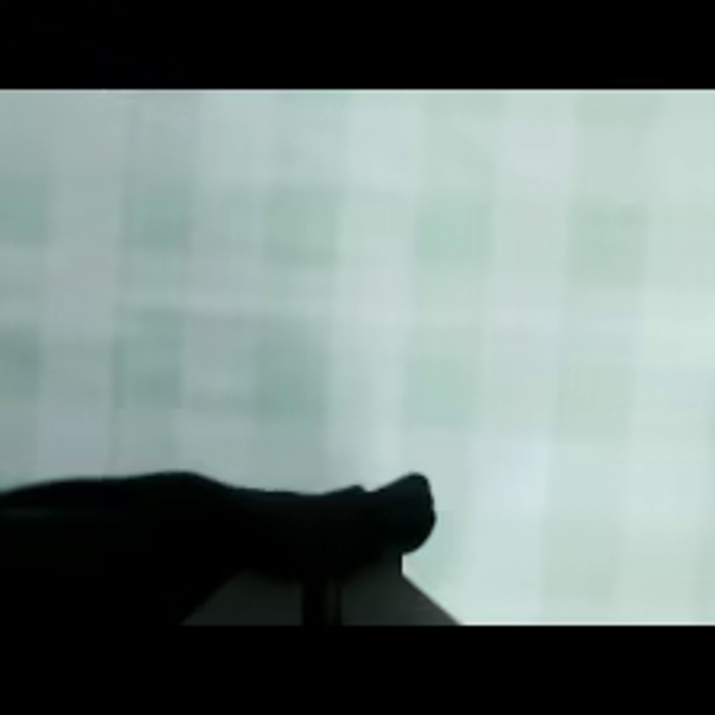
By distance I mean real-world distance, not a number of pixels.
> Determine the distance from the spot at pixel (579, 234) to the spot at pixel (550, 260). A rough figure will do.
2 cm
> So how far away from us is the spot at pixel (550, 260) in this picture? A rough figure will do.
39 cm
> i need the depth for the spot at pixel (148, 193)
A rough figure will do.
40 cm
> Is the spot at pixel (595, 572) less than 80 cm away from where the picture was taken? Return a boolean.
true
> Quick one: depth of the spot at pixel (579, 234)? A rough figure will do.
39 cm
